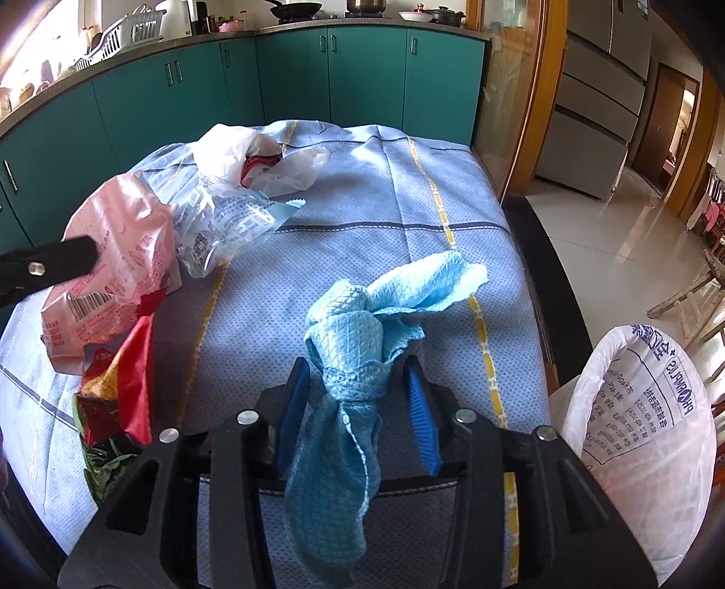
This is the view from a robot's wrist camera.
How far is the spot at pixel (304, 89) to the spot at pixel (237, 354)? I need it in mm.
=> It's about 1672 millimetres.
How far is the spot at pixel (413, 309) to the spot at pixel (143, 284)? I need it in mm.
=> It's about 134 millimetres.
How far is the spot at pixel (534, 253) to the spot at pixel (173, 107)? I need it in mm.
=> It's about 1488 millimetres.
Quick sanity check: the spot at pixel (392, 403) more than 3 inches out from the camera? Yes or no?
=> yes
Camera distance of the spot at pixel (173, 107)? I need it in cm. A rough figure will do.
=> Depth: 69 centimetres.
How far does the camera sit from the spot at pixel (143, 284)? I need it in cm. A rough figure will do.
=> It's roughly 11 centimetres from the lens.
